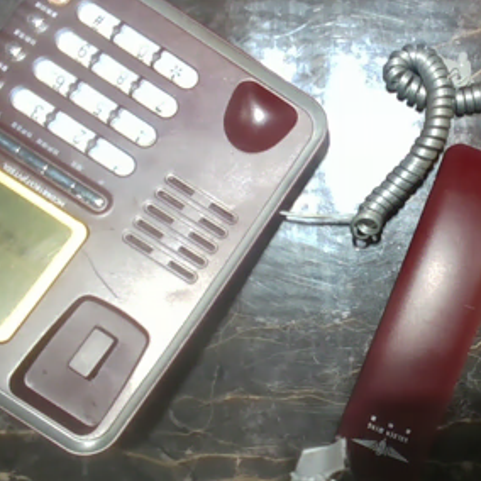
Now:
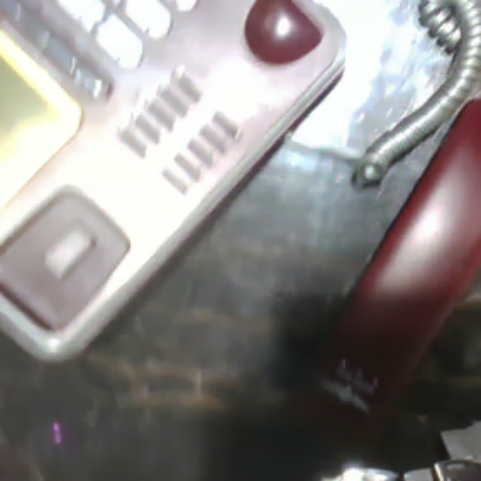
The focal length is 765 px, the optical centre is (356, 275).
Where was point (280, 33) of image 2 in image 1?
[257, 121]
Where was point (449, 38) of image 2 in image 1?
[417, 97]
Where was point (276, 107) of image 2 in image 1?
[266, 188]
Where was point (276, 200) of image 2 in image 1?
[284, 273]
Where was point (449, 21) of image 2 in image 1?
[413, 81]
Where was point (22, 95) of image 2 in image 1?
[30, 220]
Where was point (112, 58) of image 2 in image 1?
[108, 169]
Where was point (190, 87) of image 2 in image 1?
[183, 184]
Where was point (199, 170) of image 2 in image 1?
[203, 257]
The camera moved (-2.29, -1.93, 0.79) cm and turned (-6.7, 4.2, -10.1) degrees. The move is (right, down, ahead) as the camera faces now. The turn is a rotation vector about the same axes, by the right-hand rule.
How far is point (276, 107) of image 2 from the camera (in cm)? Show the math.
Same point in image 1: (266, 188)
Lens distortion: small
With the camera's turn undone = (266, 188) rotated by (6.7, -4.2, 10.1) degrees = (232, 75)
Parallax in x = 232 − 276 = -44 px
Pixels from centre = 232 − 356 = -124 px
Depth = (focal length × move right − pixels from centre × move ahead) / parallax = (765 × (-2.29) − (-124) × 0.79) / (-44) = (-1751.85 − (-97.96)) / (-44) = -1653.89 / (-44) = 37.6 cm
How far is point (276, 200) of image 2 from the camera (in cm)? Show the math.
Same point in image 1: (284, 273)
Lens distortion: small
With the camera's turn undone = (284, 273) rotated by (6.7, -4.2, 10.1) degrees = (236, 165)
Parallax in x = 236 − 276 = -40 px
Pixels from centre = 236 − 356 = -120 px
Depth = (focal length × move right − pixels from centre × move ahead) / parallax = (765 × (-2.29) − (-120) × 0.79) / (-40) = (-1751.85 − (-94.8)) / (-40) = -1657.05 / (-40) = 41.4 cm
